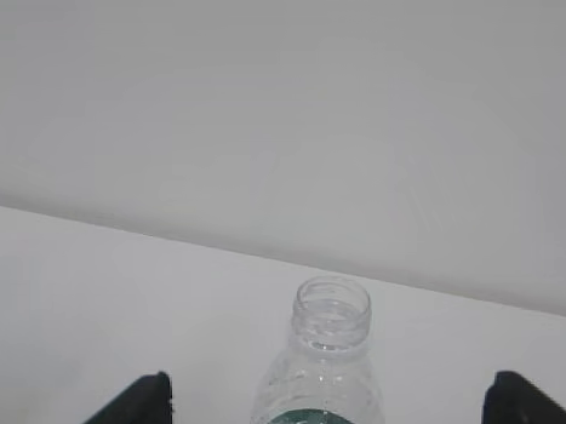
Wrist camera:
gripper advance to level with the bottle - 9 cm
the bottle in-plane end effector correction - left 0 cm, then down 8 cm
